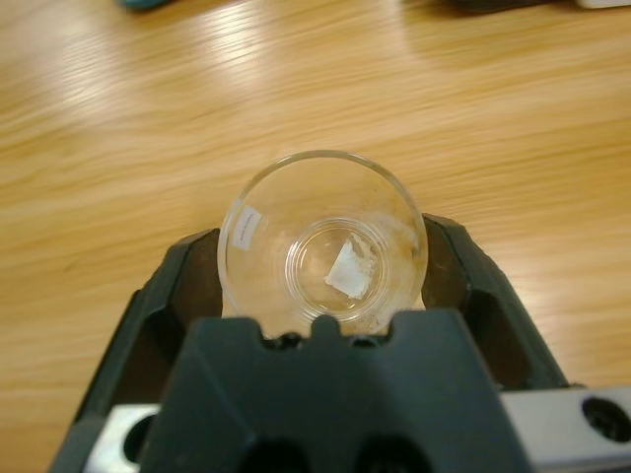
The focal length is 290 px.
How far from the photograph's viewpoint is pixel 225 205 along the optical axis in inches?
7.77

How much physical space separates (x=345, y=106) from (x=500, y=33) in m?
0.107

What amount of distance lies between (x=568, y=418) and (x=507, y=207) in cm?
15.3

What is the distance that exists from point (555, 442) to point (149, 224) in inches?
9.04

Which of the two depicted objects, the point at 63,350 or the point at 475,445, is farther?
the point at 63,350

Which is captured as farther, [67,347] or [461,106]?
[67,347]

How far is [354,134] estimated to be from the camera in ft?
0.622

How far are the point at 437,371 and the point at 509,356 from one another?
0.030 metres

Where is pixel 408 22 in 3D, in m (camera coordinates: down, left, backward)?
(-0.155, -0.058, -0.193)

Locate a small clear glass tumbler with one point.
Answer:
[322,243]

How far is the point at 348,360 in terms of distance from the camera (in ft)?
0.164

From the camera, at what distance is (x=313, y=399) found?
45 millimetres

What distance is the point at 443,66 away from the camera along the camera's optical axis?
0.186 m

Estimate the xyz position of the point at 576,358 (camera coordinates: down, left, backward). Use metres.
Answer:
(0.056, -0.138, -0.156)

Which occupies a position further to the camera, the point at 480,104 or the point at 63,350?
the point at 63,350

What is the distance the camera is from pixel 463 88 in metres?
0.182

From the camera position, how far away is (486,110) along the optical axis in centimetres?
17.9

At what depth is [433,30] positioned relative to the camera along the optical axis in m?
0.190
